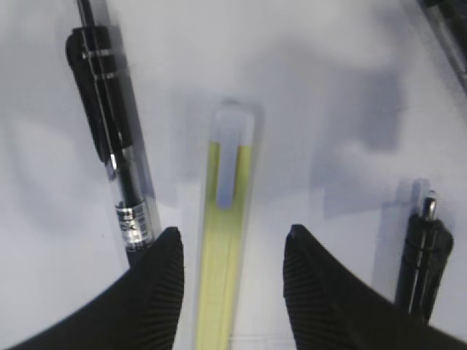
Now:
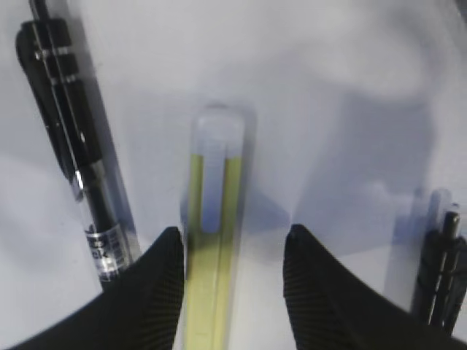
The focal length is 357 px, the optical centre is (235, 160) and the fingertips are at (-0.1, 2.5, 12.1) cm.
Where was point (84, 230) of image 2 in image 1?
[114, 205]
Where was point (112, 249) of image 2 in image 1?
[138, 223]
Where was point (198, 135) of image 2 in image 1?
[215, 127]
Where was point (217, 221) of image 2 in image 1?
[229, 200]
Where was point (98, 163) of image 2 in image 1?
[129, 149]
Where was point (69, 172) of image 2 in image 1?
[105, 156]
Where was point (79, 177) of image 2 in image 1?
[113, 159]
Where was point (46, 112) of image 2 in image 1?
[88, 104]
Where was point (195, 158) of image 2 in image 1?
[213, 145]
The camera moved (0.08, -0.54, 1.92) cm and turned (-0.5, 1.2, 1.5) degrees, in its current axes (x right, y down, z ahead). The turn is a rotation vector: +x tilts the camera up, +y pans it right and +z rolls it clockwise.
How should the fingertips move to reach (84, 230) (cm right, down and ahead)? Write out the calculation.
Match in image 1: (114, 205)
Lens distortion: small
Corrected for the turn = (114, 205) rotated by (0.5, -1.2, -1.5) degrees = (107, 205)
Parallax in y = 205 - 230 = -25 px
Pixels from centre = 205 - 160 = 45 px
Depth = (focal length * move down - pixels from centre * move ahead) / parallax = (357 * (-0.54) - 45 * 1.92) / (-25) = (-192.78 - 86.4) / (-25) = -279.18 / (-25) = 11.2 cm
Right of the camera = (x - centre x) * depth / focal length = (84 - 235) * 11.2 / 357 = -4.7 cm
Down from the camera = (y - centre y) * depth / focal length = (230 - 160) * 11.2 / 357 = 2.2 cm
Offset = (right, down, depth) - fingertips = (-4.7, 2.2, 11.2) - (-0.1, 2.5, 12.1) = (-4.6, -0.3, -0.9) cm
Would the fingertips close on that exact spot? maybe
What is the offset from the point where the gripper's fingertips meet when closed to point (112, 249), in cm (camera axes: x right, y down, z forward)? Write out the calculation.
Match in image 1: (138, 223)
Lens distortion: small
Corrected for the turn = (138, 223) rotated by (0.5, -1.2, -1.5) degrees = (132, 223)
Parallax in y = 223 - 249 = -26 px
Pixels from centre = 223 - 160 = 63 px
Depth = (focal length * move down - pixels from centre * move ahead) / parallax = (357 * (-0.54) - 63 * 1.92) / (-26) = (-192.78 - 120.96) / (-26) = -313.74 / (-26) = 12.1 cm
Right of the camera = (x - centre x) * depth / focal length = (112 - 235) * 12.1 / 357 = -4.2 cm
Down from the camera = (y - centre y) * depth / focal length = (249 - 160) * 12.1 / 357 = 3.0 cm
Offset = (right, down, depth) - fingertips = (-4.2, 3.0, 12.1) - (-0.1, 2.5, 12.1) = (-4.1, 0.5, 0.0) cm
Would the fingertips close on that exact spot? maybe
